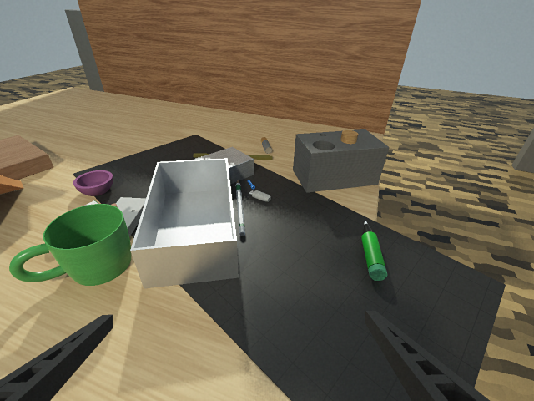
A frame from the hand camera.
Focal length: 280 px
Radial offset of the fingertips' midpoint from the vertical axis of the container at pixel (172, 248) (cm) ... 23.0 centimetres
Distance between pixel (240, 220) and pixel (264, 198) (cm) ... 6.2 centimetres
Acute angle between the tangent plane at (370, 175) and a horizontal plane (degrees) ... 90°
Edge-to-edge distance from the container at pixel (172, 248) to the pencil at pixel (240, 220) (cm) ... 0.7 centimetres
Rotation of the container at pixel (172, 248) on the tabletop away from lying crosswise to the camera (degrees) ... 80°
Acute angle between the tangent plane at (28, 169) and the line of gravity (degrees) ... 0°
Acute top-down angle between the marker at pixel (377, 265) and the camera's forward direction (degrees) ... 6°
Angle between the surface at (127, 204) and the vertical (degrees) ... 90°
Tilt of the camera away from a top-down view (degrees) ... 55°
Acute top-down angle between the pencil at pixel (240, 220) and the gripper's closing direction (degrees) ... 84°
